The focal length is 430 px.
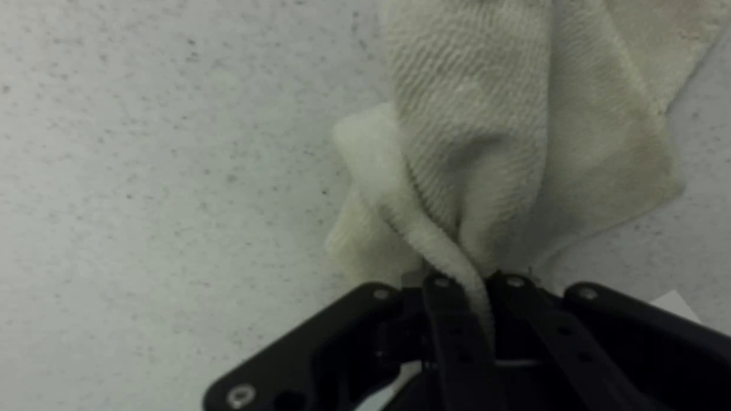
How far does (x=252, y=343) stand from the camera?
8.82 inches

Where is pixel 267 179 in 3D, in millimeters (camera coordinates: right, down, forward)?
(-40, -11, 177)

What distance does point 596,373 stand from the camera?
3.24 inches

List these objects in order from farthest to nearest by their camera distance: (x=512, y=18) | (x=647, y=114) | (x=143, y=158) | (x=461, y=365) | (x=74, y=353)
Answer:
(x=74, y=353), (x=143, y=158), (x=647, y=114), (x=512, y=18), (x=461, y=365)

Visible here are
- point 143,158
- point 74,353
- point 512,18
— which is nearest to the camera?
point 512,18

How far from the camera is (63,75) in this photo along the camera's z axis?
0.16m

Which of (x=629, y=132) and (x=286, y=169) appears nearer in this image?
(x=629, y=132)

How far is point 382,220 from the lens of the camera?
152mm

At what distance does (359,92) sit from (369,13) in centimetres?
2.6

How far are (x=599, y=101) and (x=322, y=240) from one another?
118 mm

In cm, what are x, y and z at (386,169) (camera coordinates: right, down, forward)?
(0.7, -1.1, 14.0)

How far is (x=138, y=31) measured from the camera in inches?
5.85

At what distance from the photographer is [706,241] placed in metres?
0.18

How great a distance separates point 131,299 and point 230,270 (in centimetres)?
5.5

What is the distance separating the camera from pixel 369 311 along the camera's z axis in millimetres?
112

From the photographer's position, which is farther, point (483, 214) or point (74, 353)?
point (74, 353)

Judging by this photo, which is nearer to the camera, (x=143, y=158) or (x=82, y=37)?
(x=82, y=37)

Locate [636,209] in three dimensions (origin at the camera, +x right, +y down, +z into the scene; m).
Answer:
(0.104, 0.002, 0.166)

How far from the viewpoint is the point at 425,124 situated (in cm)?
13.3

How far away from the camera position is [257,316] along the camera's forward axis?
0.21 metres

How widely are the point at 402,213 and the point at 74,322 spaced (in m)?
0.19

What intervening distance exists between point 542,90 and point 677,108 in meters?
0.07
